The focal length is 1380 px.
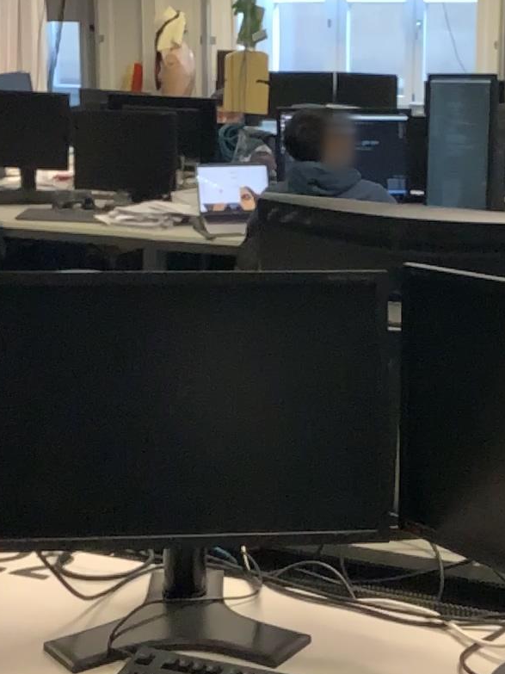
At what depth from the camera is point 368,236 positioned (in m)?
2.28

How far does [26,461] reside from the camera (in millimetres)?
1825

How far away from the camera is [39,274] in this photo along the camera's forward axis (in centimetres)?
185

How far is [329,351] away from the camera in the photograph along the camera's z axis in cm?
182

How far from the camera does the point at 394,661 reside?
1804mm

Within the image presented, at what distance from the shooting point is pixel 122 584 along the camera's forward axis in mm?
2082

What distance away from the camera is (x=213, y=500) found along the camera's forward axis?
1812 mm

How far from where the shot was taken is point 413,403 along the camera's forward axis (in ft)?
5.90

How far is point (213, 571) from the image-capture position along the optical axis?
213 cm
